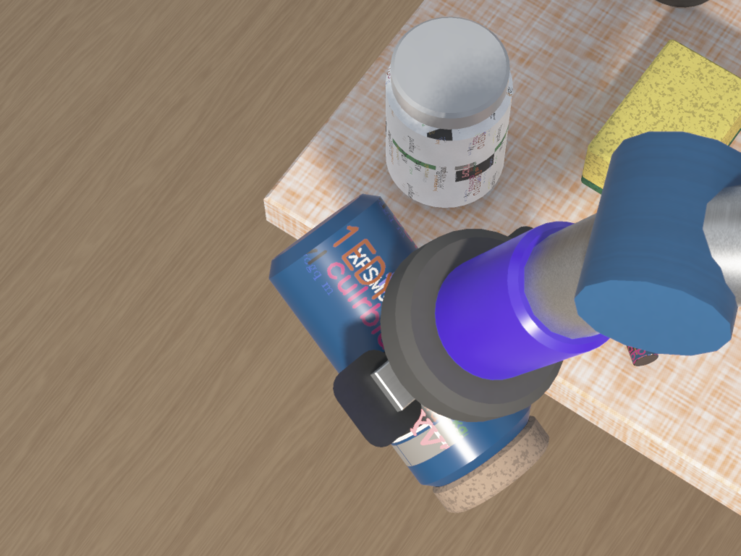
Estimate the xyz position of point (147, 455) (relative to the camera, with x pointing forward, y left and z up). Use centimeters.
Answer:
(183.9, 23.7, -19.0)

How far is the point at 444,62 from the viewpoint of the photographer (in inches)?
34.89

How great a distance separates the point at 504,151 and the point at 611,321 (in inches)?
14.02

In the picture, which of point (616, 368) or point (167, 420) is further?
point (167, 420)

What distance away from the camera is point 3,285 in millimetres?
1926

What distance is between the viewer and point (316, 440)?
184.4 centimetres

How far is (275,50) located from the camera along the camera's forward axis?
2055 millimetres

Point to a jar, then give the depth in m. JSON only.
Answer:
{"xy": [447, 111], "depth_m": 0.874}

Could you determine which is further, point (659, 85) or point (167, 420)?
point (167, 420)

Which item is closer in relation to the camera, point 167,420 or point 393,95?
point 393,95

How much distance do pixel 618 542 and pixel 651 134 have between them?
1.25m

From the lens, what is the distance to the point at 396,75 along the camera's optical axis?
2.897 feet

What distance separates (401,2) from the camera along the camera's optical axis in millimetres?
2082

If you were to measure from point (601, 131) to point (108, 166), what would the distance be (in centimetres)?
113.6

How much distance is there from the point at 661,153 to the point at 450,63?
0.31m

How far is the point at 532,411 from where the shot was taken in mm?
1856

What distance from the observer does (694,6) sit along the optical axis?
1014 mm

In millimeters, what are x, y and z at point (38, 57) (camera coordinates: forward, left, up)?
(2054, 396, 263)
